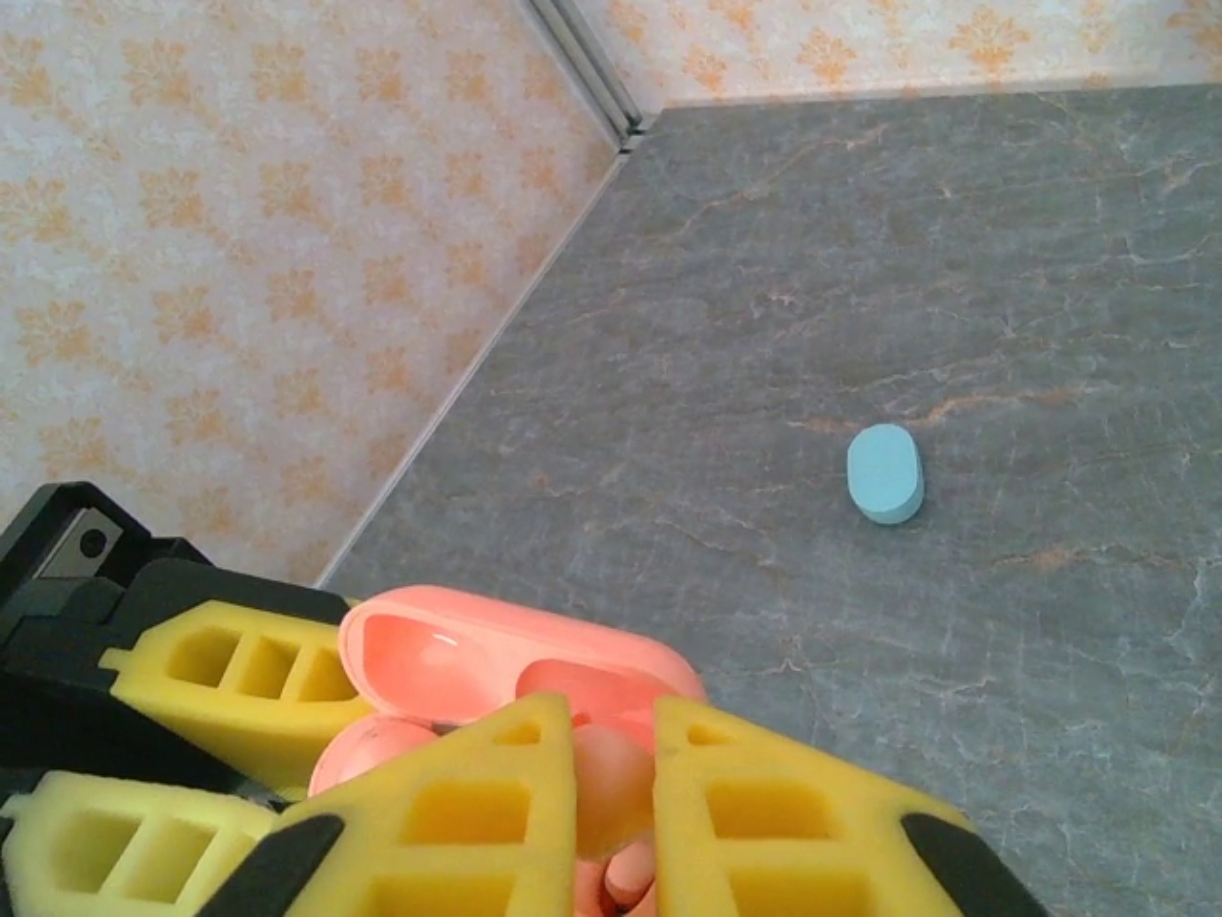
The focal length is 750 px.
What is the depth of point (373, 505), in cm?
74.3
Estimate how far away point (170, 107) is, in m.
0.598
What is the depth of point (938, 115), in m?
0.594
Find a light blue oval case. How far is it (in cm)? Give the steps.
Position in the image: (884, 459)
Edge pixels: (885, 425), (885, 524)
Apparent span = 524 - 425 = 99 px
Physical span ≈ 6.1 cm
Distance from the camera = focal length × physical span / apparent span = 750 × 6.1 / 99 = 46.2 cm
